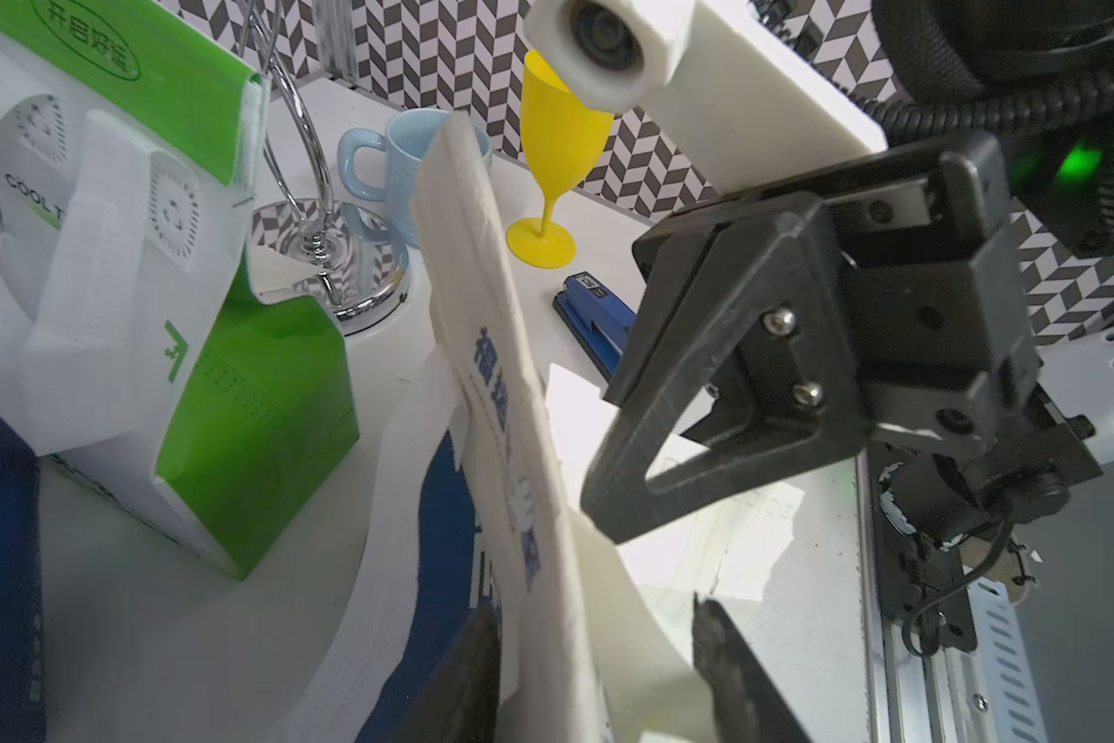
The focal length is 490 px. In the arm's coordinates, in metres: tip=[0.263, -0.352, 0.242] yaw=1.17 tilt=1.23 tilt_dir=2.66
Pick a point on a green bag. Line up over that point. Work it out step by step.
Green bag: at (255, 412)
Going straight down, the gripper lands at: (576, 615)
Offset right in the picture ~ -0.127 m
Offset up in the picture ~ 0.105 m
Picture right, in the arm's axes = (cos(yaw), sin(yaw)) = (cos(1.17), sin(1.17)) = (0.390, 0.921)
Picture up, in the arm's axes = (-sin(yaw), cos(yaw)) = (-0.921, 0.390)
Move = offset right * picture right + offset up * picture up = -0.127 * (0.390, 0.921) + 0.105 * (-0.921, 0.390) = (-0.146, -0.076) m
Goal = tip + move = (0.263, -0.352) + (-0.146, -0.076) = (0.117, -0.428) m
Length of the move = sqrt((-0.146)**2 + (-0.076)**2) = 0.165 m
Already lined up (within 0.02 m)? 0.165 >= 0.02, so no
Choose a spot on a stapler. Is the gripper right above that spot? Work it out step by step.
Stapler: at (591, 318)
Going straight down, the gripper lands at: (576, 615)
Offset right in the picture ~ 0.062 m
Offset up in the picture ~ 0.282 m
Picture right, in the arm's axes = (cos(yaw), sin(yaw)) = (cos(1.17), sin(1.17)) = (0.390, 0.921)
Picture up, in the arm's axes = (-sin(yaw), cos(yaw)) = (-0.921, 0.390)
Move = offset right * picture right + offset up * picture up = 0.062 * (0.390, 0.921) + 0.282 * (-0.921, 0.390) = (-0.236, 0.167) m
Goal = tip + move = (0.263, -0.352) + (-0.236, 0.167) = (0.027, -0.185) m
Length of the move = sqrt((-0.236)**2 + 0.167**2) = 0.289 m
Lined up (within 0.02 m)? 0.289 >= 0.02, so no
